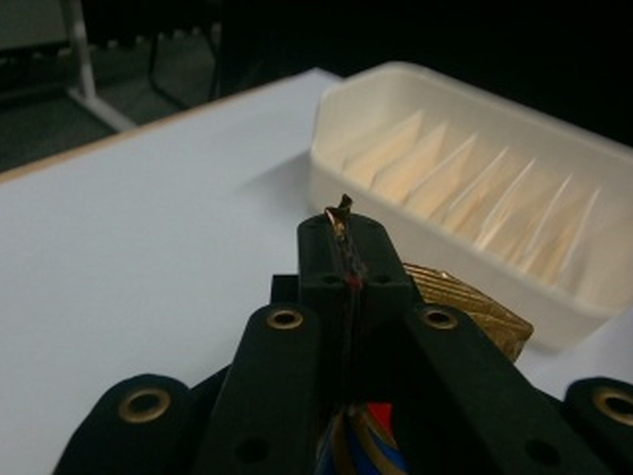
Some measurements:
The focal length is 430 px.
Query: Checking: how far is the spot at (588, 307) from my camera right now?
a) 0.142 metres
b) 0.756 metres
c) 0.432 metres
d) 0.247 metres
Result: d)
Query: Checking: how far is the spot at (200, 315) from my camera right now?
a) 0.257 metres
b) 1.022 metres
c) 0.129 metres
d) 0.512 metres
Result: a)
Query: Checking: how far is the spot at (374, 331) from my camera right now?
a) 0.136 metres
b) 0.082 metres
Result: b)
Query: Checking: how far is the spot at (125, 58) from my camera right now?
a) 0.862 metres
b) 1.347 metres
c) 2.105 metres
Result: c)
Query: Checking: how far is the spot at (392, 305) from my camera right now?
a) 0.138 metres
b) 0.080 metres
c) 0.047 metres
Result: b)
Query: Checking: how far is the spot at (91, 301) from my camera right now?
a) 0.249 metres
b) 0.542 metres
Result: a)
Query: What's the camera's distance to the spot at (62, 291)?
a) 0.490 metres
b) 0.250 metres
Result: b)
